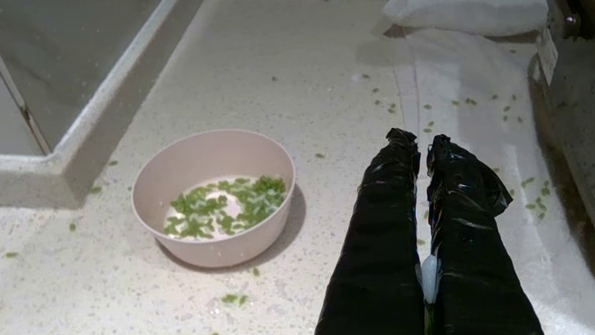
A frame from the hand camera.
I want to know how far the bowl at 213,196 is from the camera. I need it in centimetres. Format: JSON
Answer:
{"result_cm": 44.7}
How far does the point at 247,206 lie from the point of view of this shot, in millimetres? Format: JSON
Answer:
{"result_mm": 429}
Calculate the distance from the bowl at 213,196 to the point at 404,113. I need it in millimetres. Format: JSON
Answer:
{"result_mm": 210}
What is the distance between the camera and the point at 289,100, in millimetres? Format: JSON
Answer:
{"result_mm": 555}
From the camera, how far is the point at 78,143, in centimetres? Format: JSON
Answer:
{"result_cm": 45.4}
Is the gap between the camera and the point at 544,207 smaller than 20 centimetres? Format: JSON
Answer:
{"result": false}
